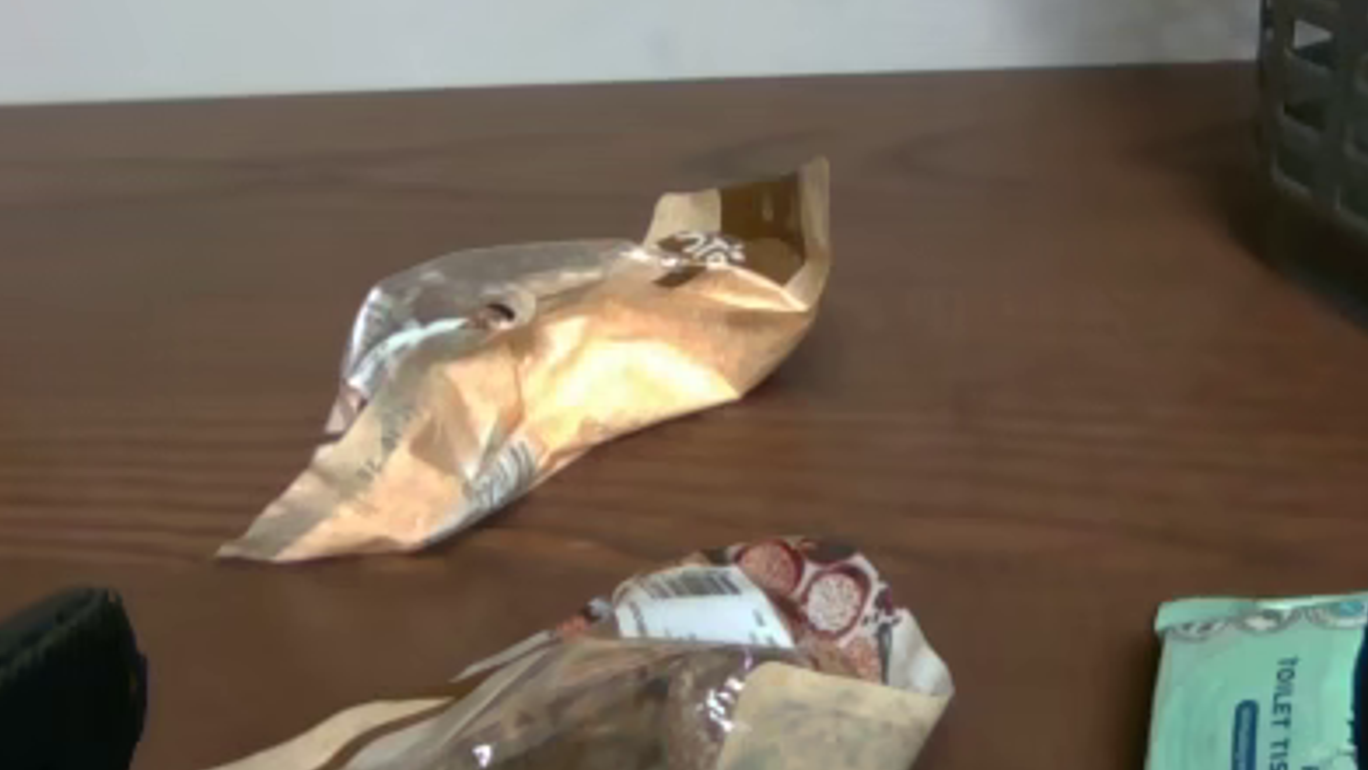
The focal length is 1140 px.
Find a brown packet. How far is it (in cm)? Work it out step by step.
Pixel: (540, 344)
Opposite edges: (311, 458), (828, 209)
Span in the image = sqrt((828 - 311)^2 + (458 - 209)^2) = 574 px
Physical span ≈ 16.6 cm
Distance from the camera = focal length * physical span / span in the image = 1140 * 16.6 / 574 = 33.0 cm
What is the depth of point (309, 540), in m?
0.32
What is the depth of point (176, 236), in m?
0.51
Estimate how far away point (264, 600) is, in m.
0.32
